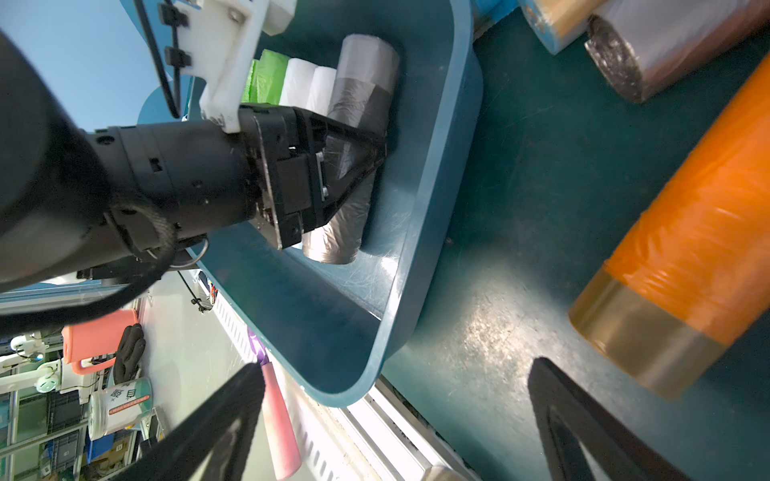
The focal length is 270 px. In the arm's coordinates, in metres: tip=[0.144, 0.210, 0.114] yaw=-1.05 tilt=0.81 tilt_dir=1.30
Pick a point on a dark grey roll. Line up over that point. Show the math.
Dark grey roll: at (651, 39)
Spot straight below the gripper: (488, 322)
Offset right in the picture ≈ 0.081 m
Offset up in the picture ≈ 0.124 m
Picture right, in the arm's axes = (cos(yaw), sin(yaw)) = (cos(-1.05), sin(-1.05)) = (0.498, -0.867)
Picture up, in the arm's axes = (-sin(yaw), cos(yaw)) = (0.867, 0.498)
Move = offset right * picture right + offset up * picture up = 0.081 * (0.498, -0.867) + 0.124 * (0.867, 0.498) = (0.148, -0.008) m
Target = tip + move = (0.144, 0.210) + (0.148, -0.008) = (0.292, 0.202) m
Length of the move = sqrt(0.148^2 + (-0.008)^2) = 0.148 m
Already lined up (within 0.02 m)? 0.148 >= 0.02, so no
